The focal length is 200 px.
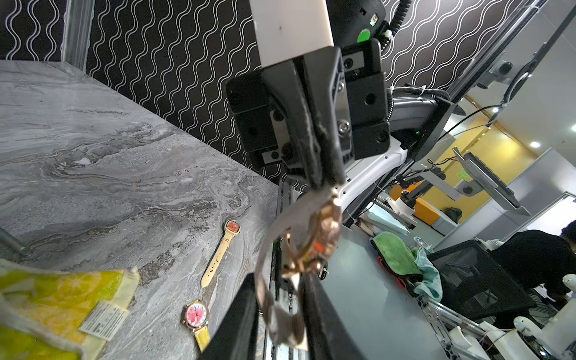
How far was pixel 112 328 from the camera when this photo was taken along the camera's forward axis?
0.227 meters

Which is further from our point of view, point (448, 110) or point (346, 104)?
point (448, 110)

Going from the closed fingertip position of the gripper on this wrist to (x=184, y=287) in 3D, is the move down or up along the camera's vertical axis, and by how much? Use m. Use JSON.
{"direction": "down", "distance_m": 0.114}

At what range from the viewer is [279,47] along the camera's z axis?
12.3 cm

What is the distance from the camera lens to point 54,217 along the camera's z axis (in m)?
0.279

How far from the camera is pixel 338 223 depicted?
69 millimetres

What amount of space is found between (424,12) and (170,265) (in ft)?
2.651

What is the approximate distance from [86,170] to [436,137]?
2.146ft

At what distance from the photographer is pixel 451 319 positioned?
0.636m

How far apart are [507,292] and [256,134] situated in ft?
5.778

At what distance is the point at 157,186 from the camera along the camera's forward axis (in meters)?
0.422

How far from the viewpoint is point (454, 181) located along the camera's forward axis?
70.1 centimetres

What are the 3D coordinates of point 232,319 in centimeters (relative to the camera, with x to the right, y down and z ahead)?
(-1.7, 4.6, 6.6)

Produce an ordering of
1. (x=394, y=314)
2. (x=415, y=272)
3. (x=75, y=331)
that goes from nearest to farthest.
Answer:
1. (x=75, y=331)
2. (x=394, y=314)
3. (x=415, y=272)

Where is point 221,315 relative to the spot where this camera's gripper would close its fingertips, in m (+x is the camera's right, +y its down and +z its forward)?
(-0.093, 0.152, 0.204)

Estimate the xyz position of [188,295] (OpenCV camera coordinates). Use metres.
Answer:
(-0.140, 0.173, 0.296)

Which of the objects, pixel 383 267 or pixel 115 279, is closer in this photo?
pixel 115 279

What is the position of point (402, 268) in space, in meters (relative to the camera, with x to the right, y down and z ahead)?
(0.400, 0.310, 0.680)

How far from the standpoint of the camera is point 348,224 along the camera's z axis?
78.0cm

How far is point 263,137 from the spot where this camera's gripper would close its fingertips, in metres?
0.089

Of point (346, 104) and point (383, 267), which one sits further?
point (383, 267)

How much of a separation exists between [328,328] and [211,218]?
41.5 cm

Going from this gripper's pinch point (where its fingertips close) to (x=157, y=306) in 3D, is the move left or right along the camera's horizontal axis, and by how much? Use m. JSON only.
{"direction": "left", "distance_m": 0.168}

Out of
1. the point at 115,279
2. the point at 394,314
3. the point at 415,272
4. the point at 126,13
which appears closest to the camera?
the point at 115,279

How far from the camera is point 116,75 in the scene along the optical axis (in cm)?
65.5

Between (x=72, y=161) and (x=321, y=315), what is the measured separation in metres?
0.490

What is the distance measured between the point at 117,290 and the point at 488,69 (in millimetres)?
936
